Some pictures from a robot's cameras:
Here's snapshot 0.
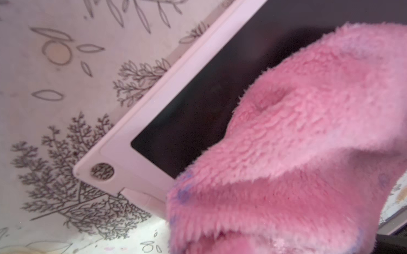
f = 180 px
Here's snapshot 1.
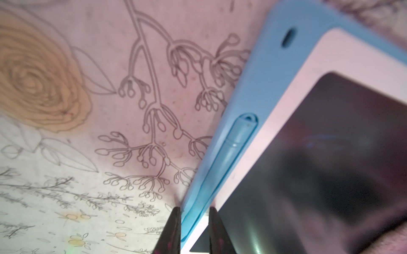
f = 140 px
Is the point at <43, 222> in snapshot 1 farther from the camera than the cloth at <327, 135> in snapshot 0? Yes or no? yes
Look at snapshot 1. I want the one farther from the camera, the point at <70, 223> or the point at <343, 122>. the point at <70, 223>
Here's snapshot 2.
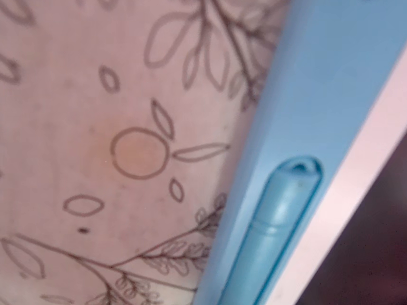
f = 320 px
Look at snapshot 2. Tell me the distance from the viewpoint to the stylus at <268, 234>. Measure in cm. about 6.2 centimetres
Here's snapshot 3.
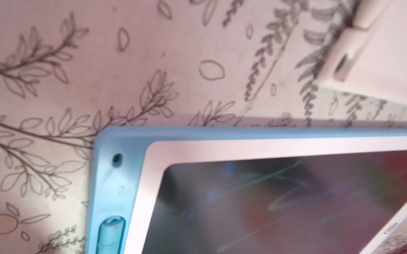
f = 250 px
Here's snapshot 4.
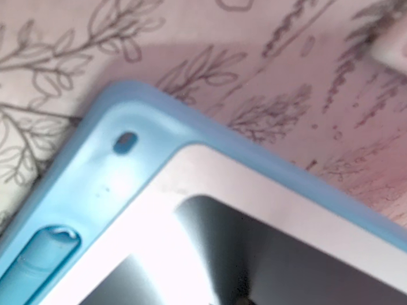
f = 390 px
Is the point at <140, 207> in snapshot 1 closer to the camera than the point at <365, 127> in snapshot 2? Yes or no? no
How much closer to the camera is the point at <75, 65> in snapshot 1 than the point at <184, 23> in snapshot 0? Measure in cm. 2.3 centimetres
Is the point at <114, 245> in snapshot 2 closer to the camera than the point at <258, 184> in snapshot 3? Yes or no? yes
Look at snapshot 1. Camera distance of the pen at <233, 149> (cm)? about 6.7 centimetres
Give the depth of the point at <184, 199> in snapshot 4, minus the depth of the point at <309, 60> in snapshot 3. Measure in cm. -2.5 centimetres
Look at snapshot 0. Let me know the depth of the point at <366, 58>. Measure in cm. about 6.1 centimetres
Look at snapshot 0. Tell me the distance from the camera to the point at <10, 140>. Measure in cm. about 6.8 centimetres
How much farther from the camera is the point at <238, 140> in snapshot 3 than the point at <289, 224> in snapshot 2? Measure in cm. 3.3 centimetres
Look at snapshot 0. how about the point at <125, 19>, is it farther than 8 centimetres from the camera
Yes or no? no
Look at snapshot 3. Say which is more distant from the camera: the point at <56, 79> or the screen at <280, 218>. the screen at <280, 218>
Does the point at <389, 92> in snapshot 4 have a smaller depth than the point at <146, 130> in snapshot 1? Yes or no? no
